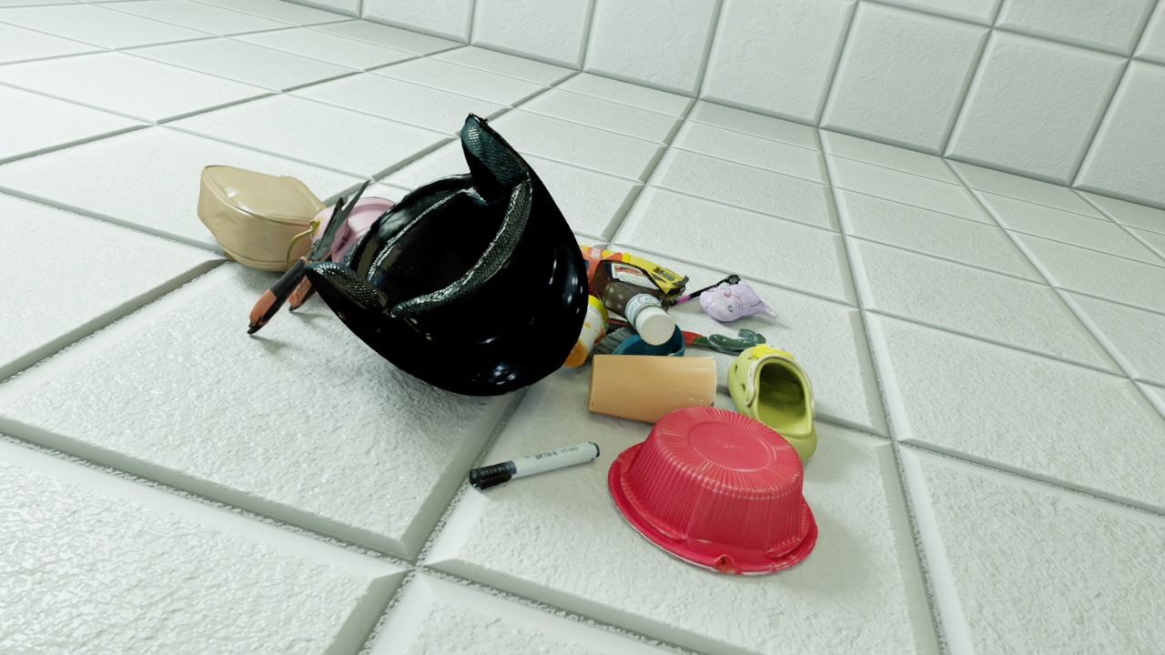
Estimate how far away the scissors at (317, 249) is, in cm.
83.3
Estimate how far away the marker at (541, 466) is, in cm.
74.0
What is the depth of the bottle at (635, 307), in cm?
93.8
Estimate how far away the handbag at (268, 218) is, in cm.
102.1
